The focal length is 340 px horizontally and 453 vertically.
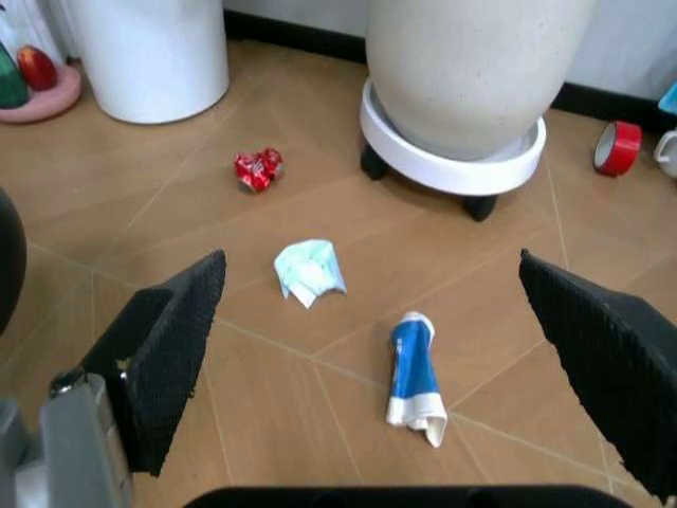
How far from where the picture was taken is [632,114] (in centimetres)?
95.0

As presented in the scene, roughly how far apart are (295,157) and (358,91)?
0.313 m

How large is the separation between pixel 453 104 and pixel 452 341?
29.2 cm

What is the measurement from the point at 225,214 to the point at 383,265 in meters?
0.317

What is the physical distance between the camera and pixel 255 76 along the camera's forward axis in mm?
1021

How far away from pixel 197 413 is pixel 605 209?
2.849 ft

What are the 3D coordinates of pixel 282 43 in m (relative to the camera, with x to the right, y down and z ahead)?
(-0.172, -0.539, 1.154)

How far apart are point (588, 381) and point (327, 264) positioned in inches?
19.67

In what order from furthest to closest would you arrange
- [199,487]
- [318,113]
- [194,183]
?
[318,113] > [194,183] > [199,487]

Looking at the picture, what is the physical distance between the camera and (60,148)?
77.5cm

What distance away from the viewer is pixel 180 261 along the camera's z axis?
1.983 ft

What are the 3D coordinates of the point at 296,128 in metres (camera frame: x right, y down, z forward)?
(-0.094, -0.243, 0.867)

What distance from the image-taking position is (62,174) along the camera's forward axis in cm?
72.5

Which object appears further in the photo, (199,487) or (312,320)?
(312,320)

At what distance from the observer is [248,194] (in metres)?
0.716

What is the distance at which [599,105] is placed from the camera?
0.962m

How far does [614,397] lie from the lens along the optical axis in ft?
0.268

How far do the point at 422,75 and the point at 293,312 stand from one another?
363 mm

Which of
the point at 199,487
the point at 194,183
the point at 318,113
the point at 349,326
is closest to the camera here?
the point at 199,487

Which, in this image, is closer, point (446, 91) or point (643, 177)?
point (446, 91)

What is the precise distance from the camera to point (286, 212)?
690mm

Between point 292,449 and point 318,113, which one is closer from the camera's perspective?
point 292,449

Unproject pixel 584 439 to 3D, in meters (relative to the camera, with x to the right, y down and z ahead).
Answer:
(0.344, 0.188, 0.463)
